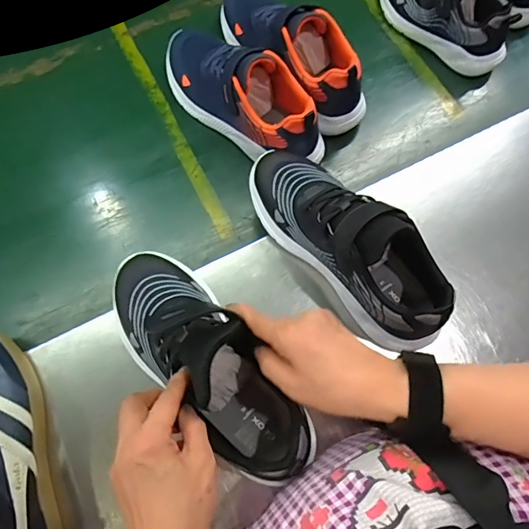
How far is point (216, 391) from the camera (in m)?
0.343
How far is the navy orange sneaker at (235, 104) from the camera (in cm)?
54.4
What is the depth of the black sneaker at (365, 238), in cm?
45.8
